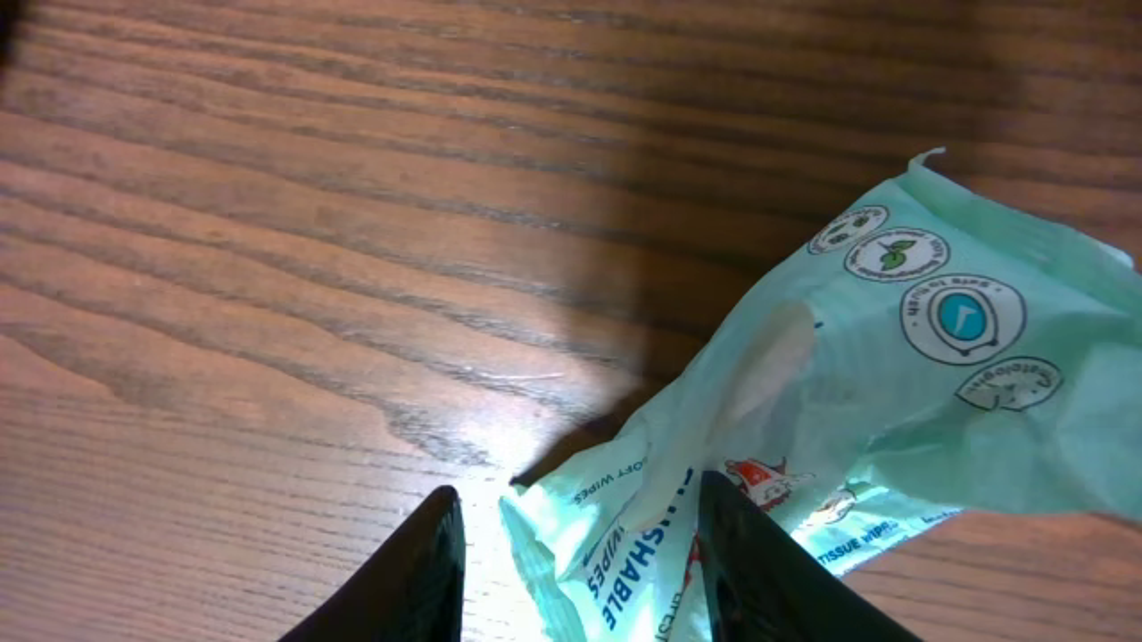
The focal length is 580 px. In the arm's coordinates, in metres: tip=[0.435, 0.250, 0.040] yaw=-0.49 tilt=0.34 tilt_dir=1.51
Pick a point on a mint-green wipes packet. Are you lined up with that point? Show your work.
Mint-green wipes packet: pixel (857, 393)
Where the gripper would land: (590, 450)
Error right in the picture ≈ 0.047 m
Error up in the picture ≈ 0.023 m
Picture right, in the arm's axes = (cos(yaw), sin(yaw)) = (cos(-0.49), sin(-0.49)) = (0.882, -0.471)
Picture up, in the arm's axes = (-sin(yaw), cos(yaw)) = (0.471, 0.882)
Move = error right * picture right + error up * picture up = 0.047 * (0.882, -0.471) + 0.023 * (0.471, 0.882) = (0.052, -0.002) m
Goal = tip + move = (0.435, 0.250) + (0.052, -0.002) = (0.487, 0.248) m
Length of the move = sqrt(0.052^2 + (-0.002)^2) = 0.052 m
Lined up (within 0.02 m)? 0.052 >= 0.02, so no
